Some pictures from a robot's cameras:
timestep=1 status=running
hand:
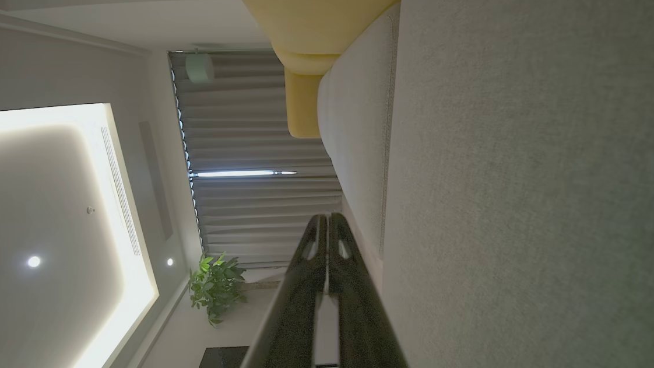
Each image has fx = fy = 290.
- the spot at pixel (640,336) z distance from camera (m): 0.09
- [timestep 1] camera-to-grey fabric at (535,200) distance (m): 0.14
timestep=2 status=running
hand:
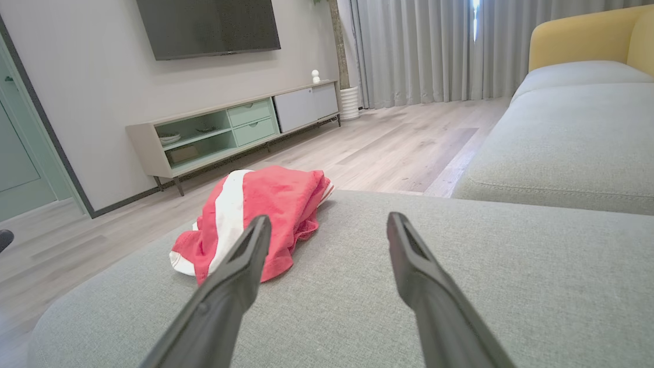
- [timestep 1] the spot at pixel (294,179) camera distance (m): 3.88
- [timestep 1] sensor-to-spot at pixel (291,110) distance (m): 2.78
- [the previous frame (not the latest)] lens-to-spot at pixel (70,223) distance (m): 2.26
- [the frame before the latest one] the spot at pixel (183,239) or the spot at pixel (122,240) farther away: spot at pixel (183,239)
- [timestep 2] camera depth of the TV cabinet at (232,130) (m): 2.17
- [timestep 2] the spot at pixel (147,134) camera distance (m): 1.84
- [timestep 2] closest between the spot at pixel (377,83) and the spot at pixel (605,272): spot at pixel (605,272)
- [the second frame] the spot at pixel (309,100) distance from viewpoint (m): 2.80
